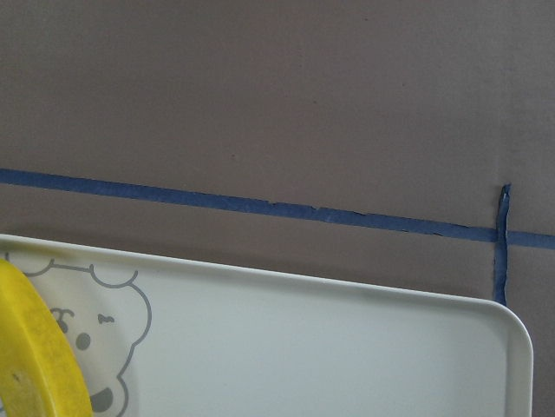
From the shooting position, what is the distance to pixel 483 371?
10.65 inches

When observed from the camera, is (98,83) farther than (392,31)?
No

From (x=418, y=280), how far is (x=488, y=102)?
0.473 ft

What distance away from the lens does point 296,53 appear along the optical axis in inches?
11.74

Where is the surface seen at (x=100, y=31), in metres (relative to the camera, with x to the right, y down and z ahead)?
(-0.129, -0.130, 0.291)

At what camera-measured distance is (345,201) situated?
0.284 meters

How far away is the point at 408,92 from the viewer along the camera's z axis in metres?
0.299

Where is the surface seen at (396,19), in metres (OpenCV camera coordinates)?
(0.091, -0.146, 0.308)

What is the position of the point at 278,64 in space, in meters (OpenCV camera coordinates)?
(0.001, -0.107, 0.296)

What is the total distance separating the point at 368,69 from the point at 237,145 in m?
0.114

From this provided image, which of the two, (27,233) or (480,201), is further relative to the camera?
(480,201)

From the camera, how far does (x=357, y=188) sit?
286 millimetres

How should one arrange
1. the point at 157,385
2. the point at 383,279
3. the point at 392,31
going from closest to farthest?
the point at 157,385 < the point at 383,279 < the point at 392,31

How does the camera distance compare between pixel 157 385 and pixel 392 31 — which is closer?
pixel 157 385

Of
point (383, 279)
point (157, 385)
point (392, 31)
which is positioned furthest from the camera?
point (392, 31)

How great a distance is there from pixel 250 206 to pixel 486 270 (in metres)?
0.172

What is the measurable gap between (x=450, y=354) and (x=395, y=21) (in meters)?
0.245

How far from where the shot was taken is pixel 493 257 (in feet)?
0.936

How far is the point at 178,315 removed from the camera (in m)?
0.264

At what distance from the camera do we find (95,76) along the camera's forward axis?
286 mm

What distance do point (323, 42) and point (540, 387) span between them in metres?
0.288

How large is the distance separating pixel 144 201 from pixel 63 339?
9.8 cm

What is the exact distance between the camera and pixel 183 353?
0.857 feet
